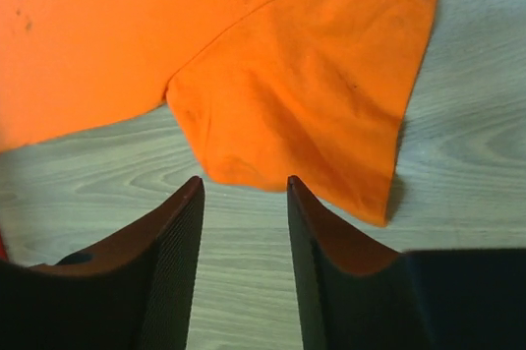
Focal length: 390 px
1. Could you tell me how far to the left or right the orange cloth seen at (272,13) is from the fingers?
15 millimeters right.
2. Is the orange cloth still farther away than 61 millimeters along the line the tool tip is pointing?
Yes.
